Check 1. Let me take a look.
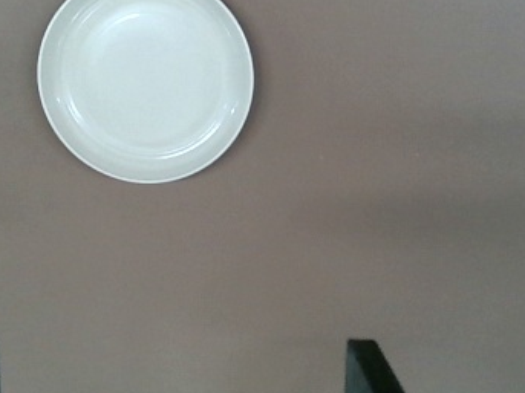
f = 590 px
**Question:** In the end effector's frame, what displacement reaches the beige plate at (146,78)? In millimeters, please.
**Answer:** left 52, then up 68, then forward 412

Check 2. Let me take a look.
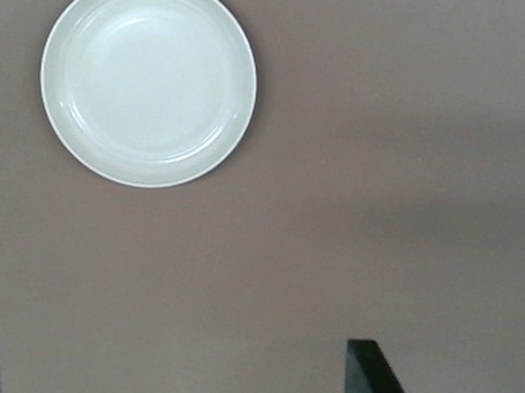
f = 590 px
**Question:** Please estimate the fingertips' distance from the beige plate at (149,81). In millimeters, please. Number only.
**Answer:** 420

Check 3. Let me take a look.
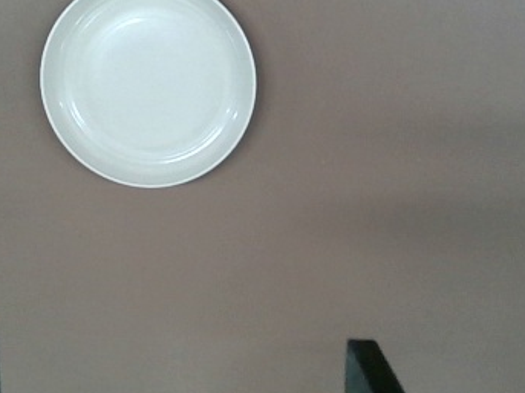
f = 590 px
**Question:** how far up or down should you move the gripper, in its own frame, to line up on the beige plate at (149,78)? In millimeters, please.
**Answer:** up 68

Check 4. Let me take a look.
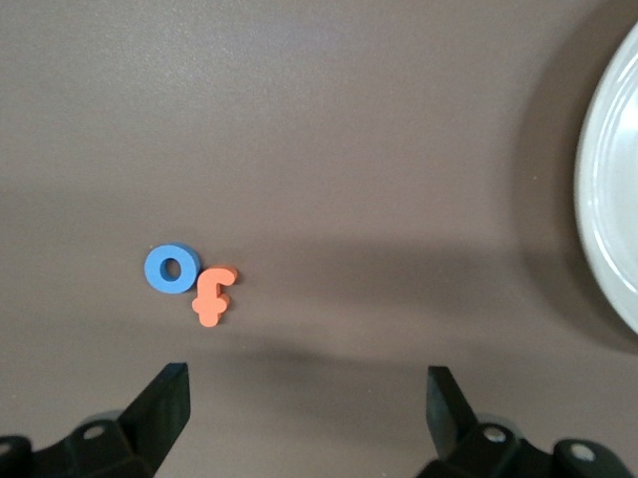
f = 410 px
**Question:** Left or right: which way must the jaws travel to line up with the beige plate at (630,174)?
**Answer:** right

